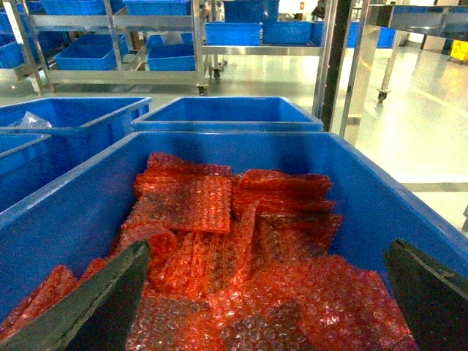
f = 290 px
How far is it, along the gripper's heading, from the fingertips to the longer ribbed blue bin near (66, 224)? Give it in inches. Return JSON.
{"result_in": 5.8}
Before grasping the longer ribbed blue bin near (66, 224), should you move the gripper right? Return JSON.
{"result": false}
